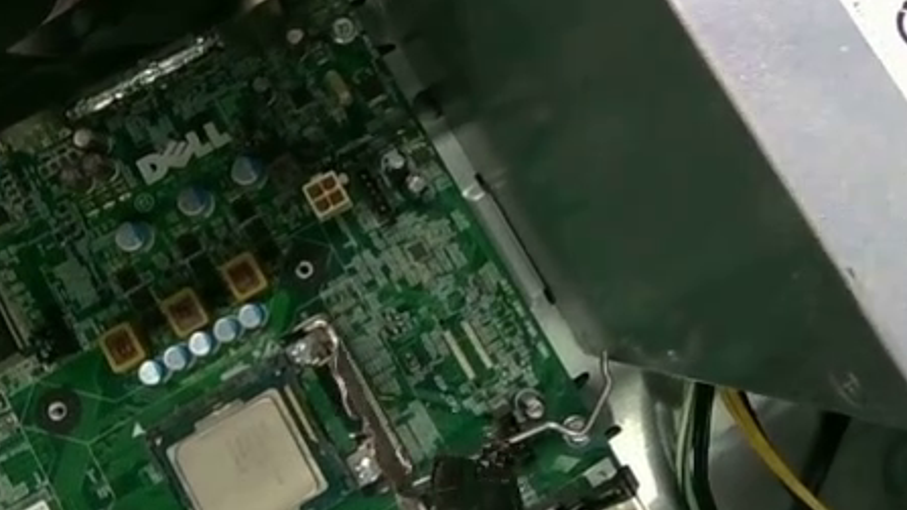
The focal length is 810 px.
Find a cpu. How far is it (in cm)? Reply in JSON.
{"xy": [248, 464], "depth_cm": 20.9}
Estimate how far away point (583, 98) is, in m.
0.136
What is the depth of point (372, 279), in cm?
22.6
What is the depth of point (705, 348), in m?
0.143
